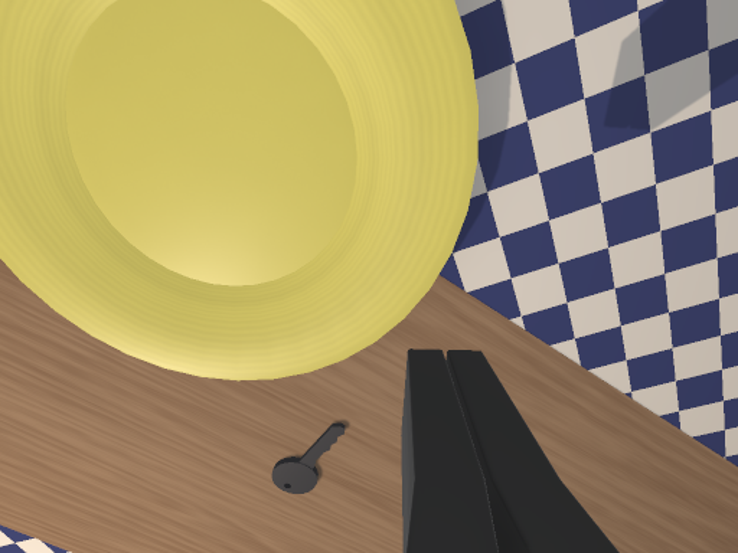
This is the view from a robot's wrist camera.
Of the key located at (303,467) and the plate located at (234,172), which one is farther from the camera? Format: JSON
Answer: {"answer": "key"}
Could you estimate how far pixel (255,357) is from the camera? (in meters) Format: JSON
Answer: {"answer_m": 0.161}
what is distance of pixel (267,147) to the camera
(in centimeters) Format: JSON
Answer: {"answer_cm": 13.5}
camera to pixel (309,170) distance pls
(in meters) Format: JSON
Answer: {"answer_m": 0.138}
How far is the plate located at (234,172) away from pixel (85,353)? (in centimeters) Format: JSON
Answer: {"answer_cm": 11.9}
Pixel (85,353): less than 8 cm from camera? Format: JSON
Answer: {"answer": false}
